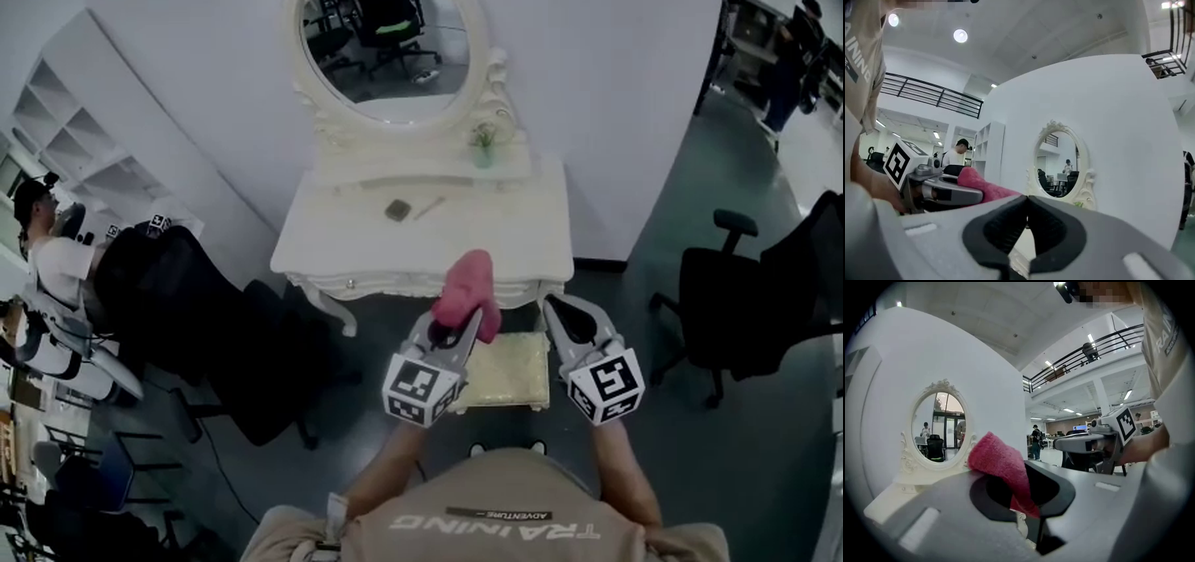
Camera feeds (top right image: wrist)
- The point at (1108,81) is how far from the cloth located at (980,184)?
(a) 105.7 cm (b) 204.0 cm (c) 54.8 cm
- a
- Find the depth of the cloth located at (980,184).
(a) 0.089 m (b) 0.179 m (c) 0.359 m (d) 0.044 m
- b
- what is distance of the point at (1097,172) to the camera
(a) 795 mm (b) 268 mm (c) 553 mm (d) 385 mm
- c
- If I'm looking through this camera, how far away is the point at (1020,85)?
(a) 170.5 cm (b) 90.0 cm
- a
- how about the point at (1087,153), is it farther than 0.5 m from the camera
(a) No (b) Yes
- b
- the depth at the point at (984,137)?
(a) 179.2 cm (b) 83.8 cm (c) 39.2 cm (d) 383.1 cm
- a
